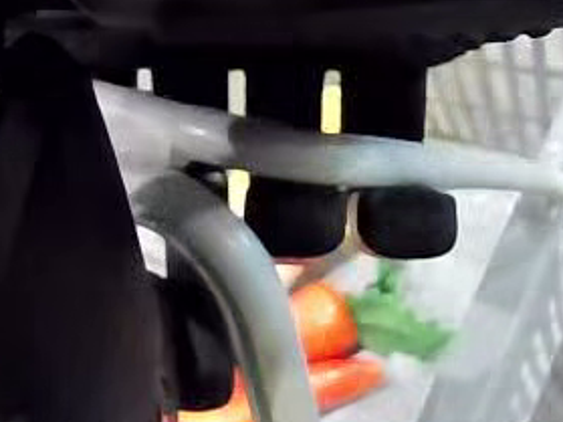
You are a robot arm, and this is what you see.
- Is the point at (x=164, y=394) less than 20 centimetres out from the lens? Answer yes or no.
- Yes.
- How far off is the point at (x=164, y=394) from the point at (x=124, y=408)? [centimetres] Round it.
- About 2 centimetres, straight-line.
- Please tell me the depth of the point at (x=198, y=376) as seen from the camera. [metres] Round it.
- It's about 0.11 metres away.
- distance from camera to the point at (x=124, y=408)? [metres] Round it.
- It's roughly 0.07 metres from the lens.
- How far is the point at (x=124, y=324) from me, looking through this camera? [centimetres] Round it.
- Close to 7 centimetres.
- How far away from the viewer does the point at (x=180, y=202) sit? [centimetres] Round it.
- The camera is 9 centimetres from the point at (x=180, y=202).
